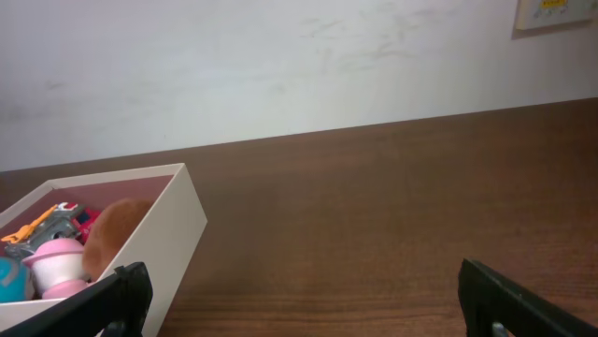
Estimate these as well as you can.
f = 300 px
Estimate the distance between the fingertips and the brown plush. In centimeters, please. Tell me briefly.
The fingertips are 27.6 cm from the brown plush.
